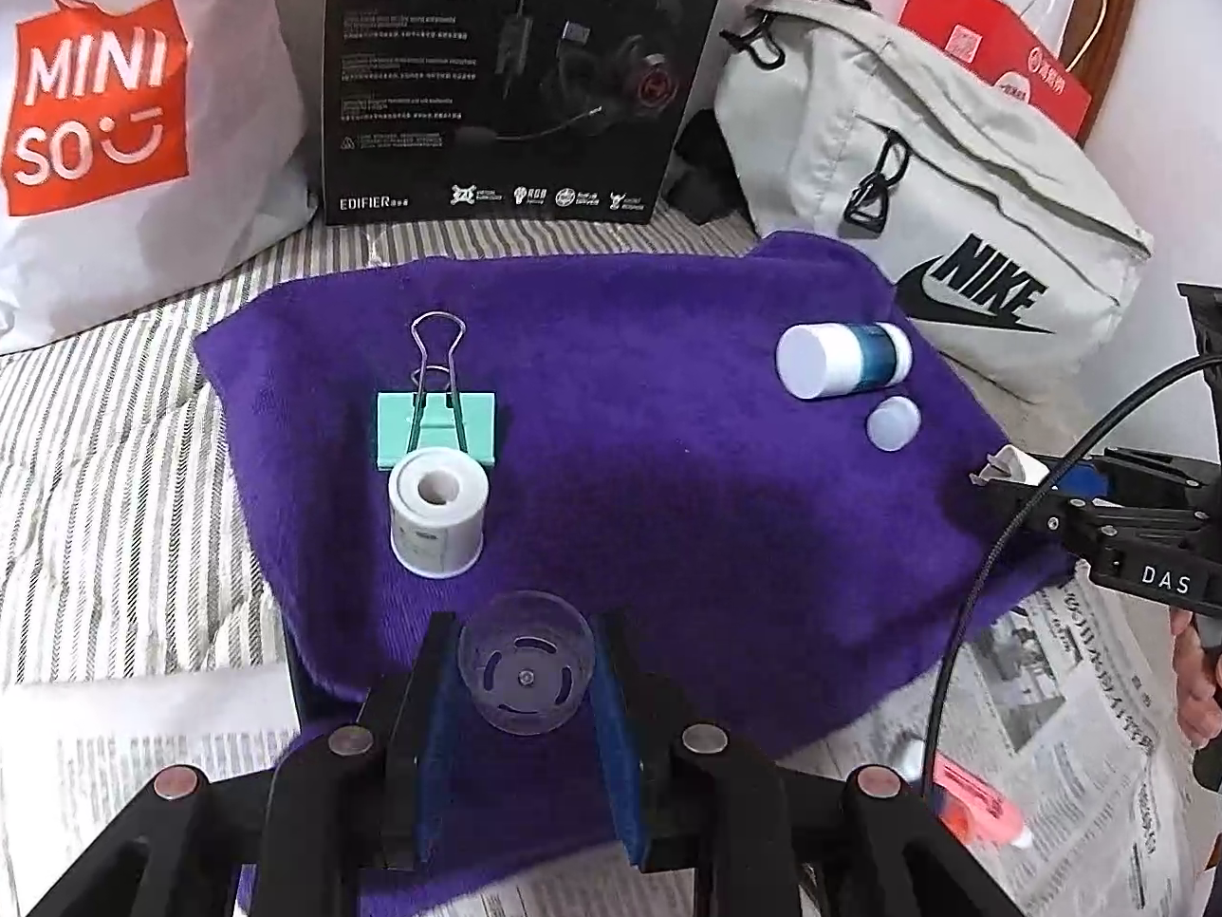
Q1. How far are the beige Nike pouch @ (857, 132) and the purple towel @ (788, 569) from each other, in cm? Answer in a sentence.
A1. Taking depth into account, the beige Nike pouch @ (857, 132) and the purple towel @ (788, 569) are 25.9 cm apart.

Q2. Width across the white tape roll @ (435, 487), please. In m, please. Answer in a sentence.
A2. The width across the white tape roll @ (435, 487) works out to 0.025 m.

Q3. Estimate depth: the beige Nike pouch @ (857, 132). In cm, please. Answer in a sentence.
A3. The distance between the lens and the beige Nike pouch @ (857, 132) is 25.3 cm.

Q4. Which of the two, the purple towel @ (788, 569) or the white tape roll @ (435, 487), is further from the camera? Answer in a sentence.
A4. For the purple towel @ (788, 569) versus the white tape roll @ (435, 487), the deeper object is the purple towel.

